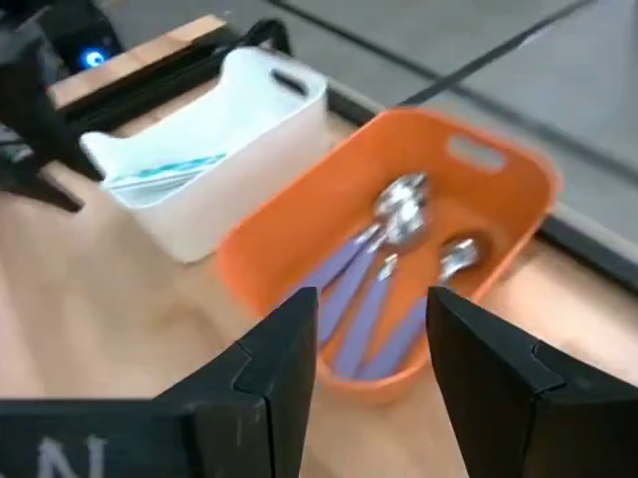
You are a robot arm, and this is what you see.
The distance from the camera to the point at 320,82 is 37.4 cm.
As the crow flies, the point at 235,150 to the point at 162,203 is 6.6 cm.
The straight-line distance between the point at 323,323 and the point at 221,144 is 25.2 cm.
The distance from the camera to the point at 221,144 is 46.8 cm.
